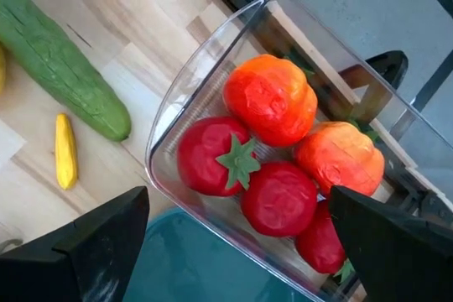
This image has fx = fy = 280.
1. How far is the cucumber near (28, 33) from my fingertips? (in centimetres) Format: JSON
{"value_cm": 21.3}
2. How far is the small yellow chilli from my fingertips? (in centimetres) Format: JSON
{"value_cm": 19.0}
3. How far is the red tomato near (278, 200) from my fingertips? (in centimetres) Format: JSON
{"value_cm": 12.6}
